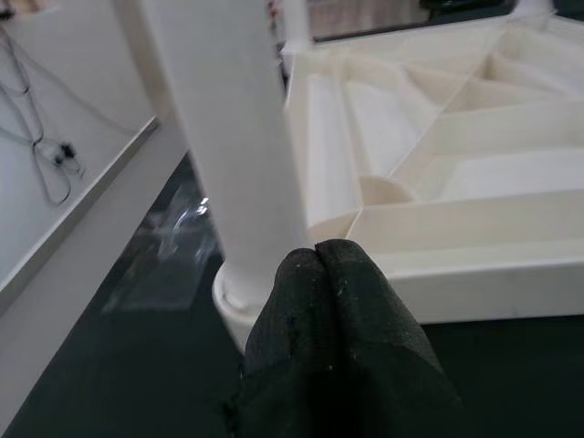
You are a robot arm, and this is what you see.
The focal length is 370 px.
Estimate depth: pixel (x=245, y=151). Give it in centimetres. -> 12 centimetres or so.
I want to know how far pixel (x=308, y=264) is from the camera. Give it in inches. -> It's roughly 3 inches from the lens.
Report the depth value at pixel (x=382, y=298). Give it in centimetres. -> The camera is 7 centimetres from pixel (x=382, y=298).
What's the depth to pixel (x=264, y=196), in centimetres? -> Close to 13 centimetres.
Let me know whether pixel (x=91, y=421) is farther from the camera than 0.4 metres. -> no
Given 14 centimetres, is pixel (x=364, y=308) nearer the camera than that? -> yes
